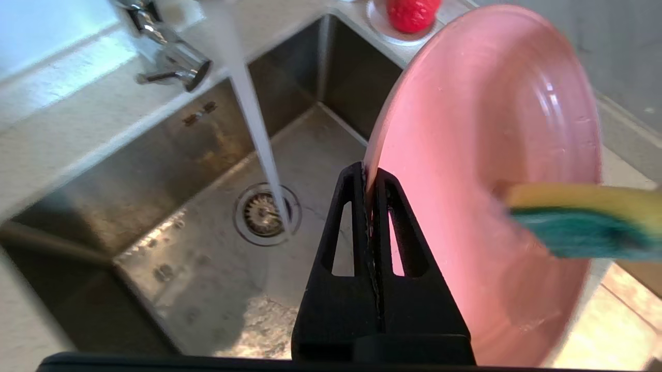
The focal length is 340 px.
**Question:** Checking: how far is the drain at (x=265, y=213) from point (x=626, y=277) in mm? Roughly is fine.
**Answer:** About 1423 mm.

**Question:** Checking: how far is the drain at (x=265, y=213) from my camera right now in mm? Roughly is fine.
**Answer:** About 605 mm.

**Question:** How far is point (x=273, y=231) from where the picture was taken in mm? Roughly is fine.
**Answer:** About 594 mm.

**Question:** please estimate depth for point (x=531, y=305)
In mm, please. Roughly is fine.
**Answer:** About 224 mm.

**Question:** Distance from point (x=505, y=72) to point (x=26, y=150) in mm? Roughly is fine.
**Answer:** About 472 mm.

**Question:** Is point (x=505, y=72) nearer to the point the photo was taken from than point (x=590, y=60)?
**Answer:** Yes.

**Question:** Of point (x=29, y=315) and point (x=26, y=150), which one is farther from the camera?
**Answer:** Point (x=26, y=150).

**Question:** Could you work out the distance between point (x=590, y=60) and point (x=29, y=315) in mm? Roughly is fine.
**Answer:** About 675 mm.

